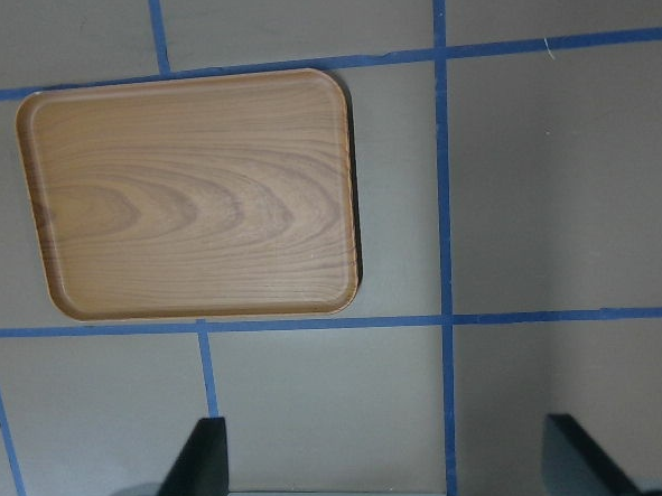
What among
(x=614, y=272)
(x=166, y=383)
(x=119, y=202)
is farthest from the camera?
(x=166, y=383)

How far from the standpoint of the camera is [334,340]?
0.51 metres

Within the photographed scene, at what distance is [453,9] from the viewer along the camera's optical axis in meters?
0.42

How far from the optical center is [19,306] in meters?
0.54

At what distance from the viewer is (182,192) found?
0.48 m

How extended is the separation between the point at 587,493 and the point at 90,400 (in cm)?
54.7

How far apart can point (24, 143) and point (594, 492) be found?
1.738 feet

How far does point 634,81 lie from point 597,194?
0.10 metres

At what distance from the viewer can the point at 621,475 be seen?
112 millimetres

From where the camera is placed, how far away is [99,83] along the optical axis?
0.47 metres

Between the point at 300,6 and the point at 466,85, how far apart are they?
0.15 m

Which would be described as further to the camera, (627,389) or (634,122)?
(627,389)

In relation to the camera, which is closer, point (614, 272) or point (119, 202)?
point (614, 272)

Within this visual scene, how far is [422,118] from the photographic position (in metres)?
0.44

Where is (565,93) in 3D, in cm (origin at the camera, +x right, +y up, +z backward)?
(19.4, 12.8, -42.6)

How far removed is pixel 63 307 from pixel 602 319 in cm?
51.8

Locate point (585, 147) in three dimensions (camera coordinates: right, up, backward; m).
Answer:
(0.215, 0.085, -0.435)

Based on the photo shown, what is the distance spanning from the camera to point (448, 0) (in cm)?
41.9

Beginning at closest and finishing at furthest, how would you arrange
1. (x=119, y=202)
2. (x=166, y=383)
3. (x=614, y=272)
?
1. (x=614, y=272)
2. (x=119, y=202)
3. (x=166, y=383)

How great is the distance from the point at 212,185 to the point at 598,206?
13.52 inches

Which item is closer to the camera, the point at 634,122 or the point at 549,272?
the point at 634,122

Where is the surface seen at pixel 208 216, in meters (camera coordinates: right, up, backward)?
(-0.114, 0.029, -0.488)

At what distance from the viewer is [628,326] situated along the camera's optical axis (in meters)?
0.47
